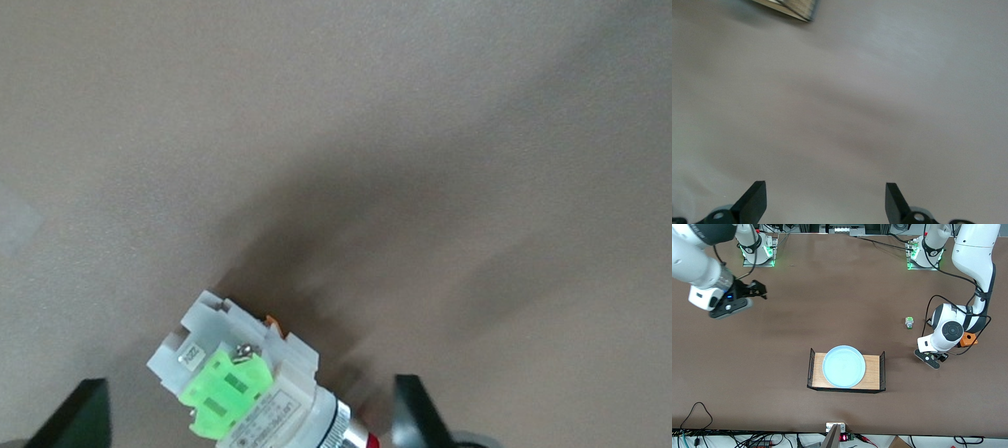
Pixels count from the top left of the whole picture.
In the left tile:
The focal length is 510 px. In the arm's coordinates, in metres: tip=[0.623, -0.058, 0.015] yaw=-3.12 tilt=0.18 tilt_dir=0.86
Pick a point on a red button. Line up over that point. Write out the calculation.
Red button: at (268, 401)
Where the gripper would land: (254, 390)
Error right in the image ≈ 0.005 m
Error up in the image ≈ -0.003 m
Image right, in the arm's axes = (cos(yaw), sin(yaw)) = (cos(-3.12), sin(-3.12)) = (-1.000, -0.022)
Image up, in the arm's axes = (-sin(yaw), cos(yaw)) = (0.022, -1.000)
Move = error right · image right + error up · image up = 0.005 · (-1.000, -0.022) + (-0.003) · (0.022, -1.000) = (-0.005, 0.003) m
Target = tip + move = (0.623, -0.058) + (-0.005, 0.003) = (0.618, -0.055) m
Length of the move = √((-0.005)² + 0.003²) = 0.006 m
Lined up before the move (within 0.02 m)? 0.006 < 0.02, so yes
